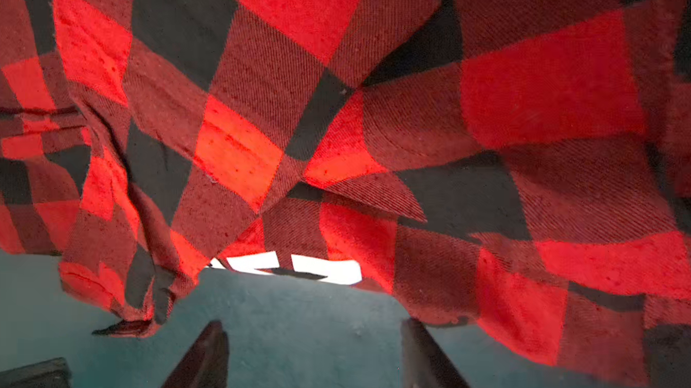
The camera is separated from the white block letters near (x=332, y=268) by 6.7 inches.
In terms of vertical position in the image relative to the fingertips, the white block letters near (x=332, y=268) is further up.
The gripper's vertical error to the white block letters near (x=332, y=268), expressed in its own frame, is 1.6 inches down.
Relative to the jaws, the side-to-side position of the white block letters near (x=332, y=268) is 0.7 inches right.
